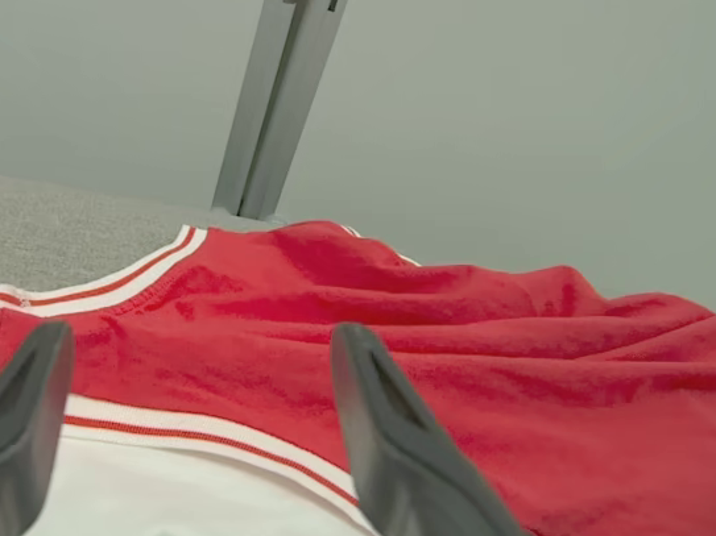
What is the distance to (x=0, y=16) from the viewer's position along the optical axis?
551 millimetres

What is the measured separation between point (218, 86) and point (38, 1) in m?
0.190

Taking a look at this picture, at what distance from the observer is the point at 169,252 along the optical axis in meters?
0.313

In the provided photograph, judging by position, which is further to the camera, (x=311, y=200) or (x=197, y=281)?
(x=311, y=200)

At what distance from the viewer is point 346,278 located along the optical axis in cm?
32.6

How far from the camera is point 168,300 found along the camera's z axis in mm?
290

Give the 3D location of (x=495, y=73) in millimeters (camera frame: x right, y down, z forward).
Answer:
(136, -202, 739)

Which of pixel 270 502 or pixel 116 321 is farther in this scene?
pixel 116 321

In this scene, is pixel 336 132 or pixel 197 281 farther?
pixel 336 132

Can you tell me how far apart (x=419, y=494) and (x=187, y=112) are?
63.5 cm

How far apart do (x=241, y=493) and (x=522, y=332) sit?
0.487ft

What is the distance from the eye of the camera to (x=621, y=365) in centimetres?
31.2

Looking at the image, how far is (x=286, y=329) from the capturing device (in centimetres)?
26.8

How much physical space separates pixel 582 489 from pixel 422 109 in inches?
21.21

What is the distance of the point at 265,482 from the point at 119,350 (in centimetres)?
7.0

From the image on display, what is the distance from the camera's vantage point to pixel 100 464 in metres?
0.194

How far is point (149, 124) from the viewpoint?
25.60 inches

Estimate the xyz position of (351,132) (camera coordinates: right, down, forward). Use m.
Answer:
(-0.009, -0.146, 0.725)

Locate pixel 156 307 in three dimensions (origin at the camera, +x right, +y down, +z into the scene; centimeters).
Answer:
(-9.0, 1.8, 28.2)

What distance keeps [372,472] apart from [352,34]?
0.639 meters

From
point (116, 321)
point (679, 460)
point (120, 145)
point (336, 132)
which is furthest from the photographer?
point (336, 132)

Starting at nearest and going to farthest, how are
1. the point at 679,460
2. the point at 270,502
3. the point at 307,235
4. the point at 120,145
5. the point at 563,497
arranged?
the point at 270,502 → the point at 563,497 → the point at 679,460 → the point at 307,235 → the point at 120,145

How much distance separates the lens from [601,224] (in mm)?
891
